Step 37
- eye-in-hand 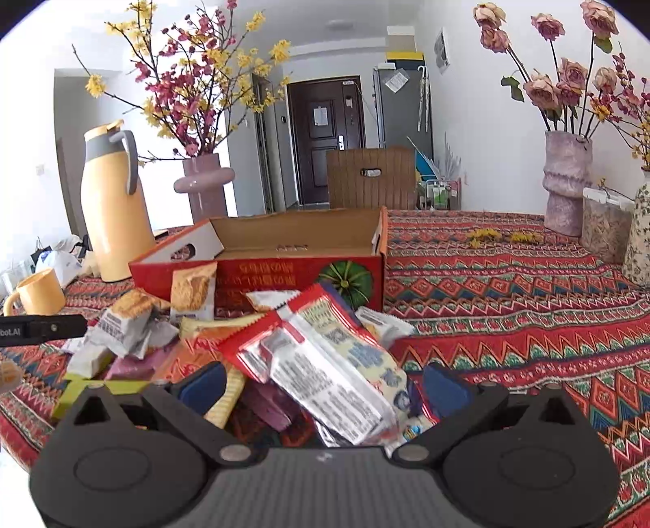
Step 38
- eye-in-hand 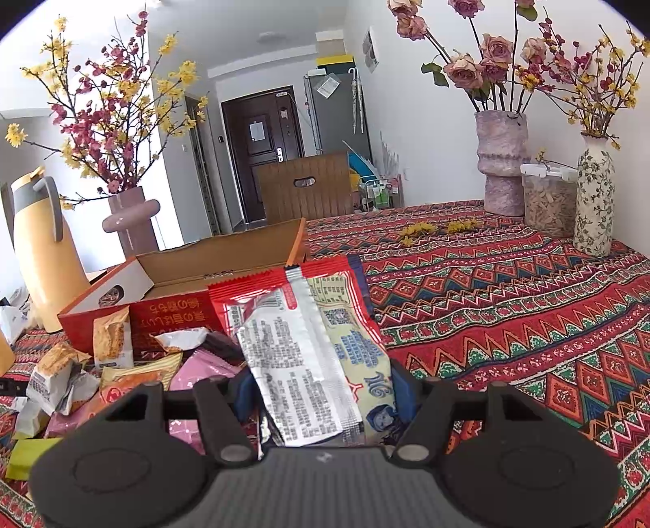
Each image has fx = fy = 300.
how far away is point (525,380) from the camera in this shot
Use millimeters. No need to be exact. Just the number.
185

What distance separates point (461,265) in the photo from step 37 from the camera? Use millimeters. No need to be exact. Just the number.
409

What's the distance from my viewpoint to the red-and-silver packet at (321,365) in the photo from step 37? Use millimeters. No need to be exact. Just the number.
175

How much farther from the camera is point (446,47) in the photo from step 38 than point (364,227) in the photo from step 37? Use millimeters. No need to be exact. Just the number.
315

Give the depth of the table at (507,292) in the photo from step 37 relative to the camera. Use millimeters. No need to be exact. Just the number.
325

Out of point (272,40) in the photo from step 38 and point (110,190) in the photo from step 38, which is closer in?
point (110,190) in the photo from step 38

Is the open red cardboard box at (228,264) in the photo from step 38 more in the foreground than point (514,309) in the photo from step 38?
nope

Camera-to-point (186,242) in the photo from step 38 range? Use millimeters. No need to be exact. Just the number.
2843

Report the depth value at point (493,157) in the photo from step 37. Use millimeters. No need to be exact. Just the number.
1244

